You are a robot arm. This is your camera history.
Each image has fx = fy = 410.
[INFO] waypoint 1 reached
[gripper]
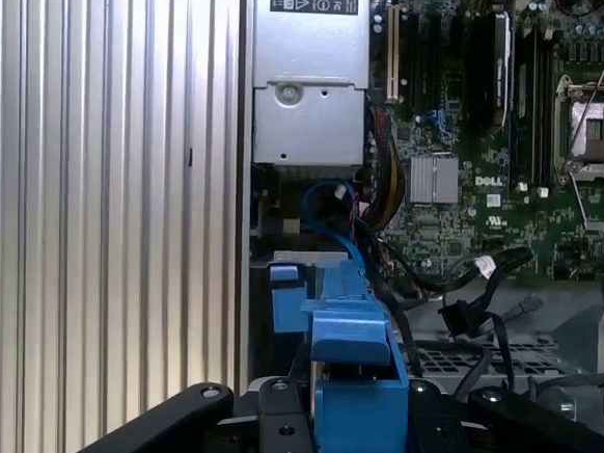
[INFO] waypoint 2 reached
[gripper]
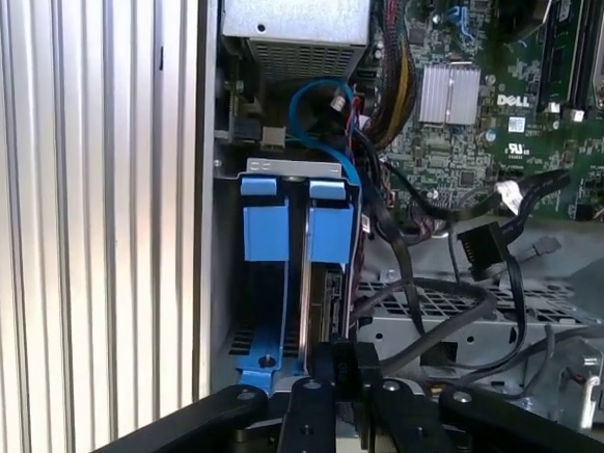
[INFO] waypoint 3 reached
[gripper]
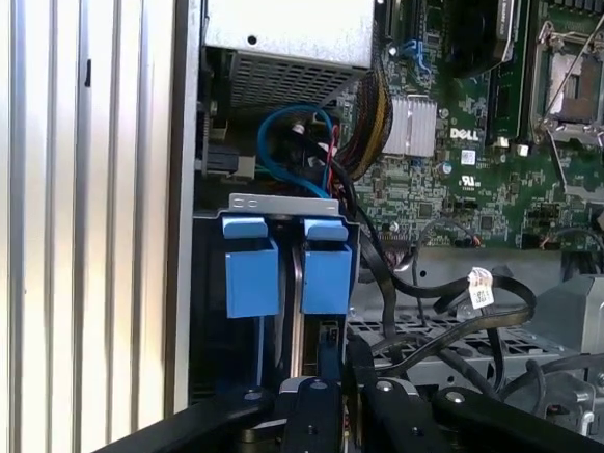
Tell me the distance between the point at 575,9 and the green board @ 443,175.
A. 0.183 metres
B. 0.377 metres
A.
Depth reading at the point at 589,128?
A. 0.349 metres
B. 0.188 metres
A.
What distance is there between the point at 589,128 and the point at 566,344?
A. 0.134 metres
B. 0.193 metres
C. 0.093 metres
B.
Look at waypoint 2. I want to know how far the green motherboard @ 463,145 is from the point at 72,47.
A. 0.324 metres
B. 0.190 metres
A.
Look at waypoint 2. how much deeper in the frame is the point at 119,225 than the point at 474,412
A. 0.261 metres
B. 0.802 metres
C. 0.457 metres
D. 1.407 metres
A.
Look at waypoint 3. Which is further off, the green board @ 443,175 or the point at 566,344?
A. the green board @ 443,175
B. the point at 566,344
A.
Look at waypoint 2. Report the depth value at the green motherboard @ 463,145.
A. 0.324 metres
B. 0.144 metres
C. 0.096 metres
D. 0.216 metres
A.
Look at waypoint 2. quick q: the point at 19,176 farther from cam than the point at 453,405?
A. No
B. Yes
B.
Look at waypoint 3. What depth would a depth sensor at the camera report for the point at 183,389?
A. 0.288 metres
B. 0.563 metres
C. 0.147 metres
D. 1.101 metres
C.
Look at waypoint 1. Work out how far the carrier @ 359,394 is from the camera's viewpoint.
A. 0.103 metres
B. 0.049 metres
A.
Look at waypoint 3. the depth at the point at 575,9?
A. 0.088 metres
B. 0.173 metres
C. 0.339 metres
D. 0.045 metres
C.
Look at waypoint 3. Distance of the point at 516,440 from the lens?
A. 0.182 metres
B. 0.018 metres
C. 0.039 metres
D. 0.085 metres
D.
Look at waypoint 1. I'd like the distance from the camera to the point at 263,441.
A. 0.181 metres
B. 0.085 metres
B.
